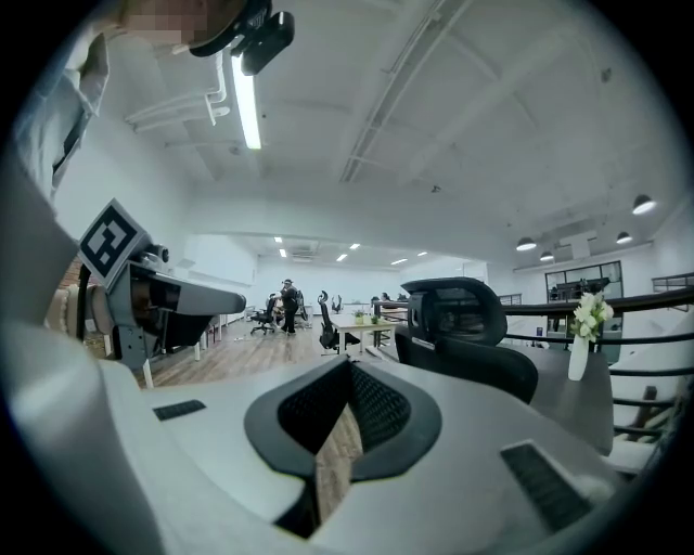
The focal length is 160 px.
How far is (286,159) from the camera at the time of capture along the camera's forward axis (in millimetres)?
2366

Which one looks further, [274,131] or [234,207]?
[234,207]

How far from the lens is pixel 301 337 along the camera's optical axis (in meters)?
3.863

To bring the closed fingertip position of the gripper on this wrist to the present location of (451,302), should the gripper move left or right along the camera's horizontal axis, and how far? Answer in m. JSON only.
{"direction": "right", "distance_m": 0.257}

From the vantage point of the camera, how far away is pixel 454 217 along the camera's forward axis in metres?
3.428

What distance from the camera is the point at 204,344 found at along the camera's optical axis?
2.275 m

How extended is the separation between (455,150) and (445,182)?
792mm

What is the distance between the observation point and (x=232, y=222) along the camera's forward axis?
2.389 m

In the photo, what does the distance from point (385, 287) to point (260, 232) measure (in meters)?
3.891

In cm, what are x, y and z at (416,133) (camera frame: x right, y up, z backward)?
(100.6, 209.3, -188.2)

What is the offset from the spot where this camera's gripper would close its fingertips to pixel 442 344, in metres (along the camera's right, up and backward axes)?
(0.234, -0.117, -0.239)

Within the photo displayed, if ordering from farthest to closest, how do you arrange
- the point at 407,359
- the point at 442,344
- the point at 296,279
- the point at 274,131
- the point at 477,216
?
the point at 296,279 → the point at 477,216 → the point at 274,131 → the point at 407,359 → the point at 442,344

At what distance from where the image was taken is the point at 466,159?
2.085 metres

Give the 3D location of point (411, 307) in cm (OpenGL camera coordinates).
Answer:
(16.5, -8.9, -41.3)

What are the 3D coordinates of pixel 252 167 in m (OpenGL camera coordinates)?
(-1.607, 1.762, -2.173)

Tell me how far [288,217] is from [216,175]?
163.3cm

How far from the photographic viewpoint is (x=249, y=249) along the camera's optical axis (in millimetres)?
4950

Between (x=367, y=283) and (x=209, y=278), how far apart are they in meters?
4.281

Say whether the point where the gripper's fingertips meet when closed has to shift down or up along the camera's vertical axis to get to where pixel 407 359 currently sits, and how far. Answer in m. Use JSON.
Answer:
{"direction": "down", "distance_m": 0.273}

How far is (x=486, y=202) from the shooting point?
3.012 m

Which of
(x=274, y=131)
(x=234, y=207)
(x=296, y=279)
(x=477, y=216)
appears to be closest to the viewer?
(x=274, y=131)

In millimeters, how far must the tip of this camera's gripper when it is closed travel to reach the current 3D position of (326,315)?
2267

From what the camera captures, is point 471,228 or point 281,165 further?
point 471,228

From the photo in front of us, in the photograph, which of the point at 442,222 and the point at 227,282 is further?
the point at 227,282

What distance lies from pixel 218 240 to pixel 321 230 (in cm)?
284.8

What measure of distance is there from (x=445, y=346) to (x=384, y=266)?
506.6 cm

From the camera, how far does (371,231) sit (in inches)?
117.54
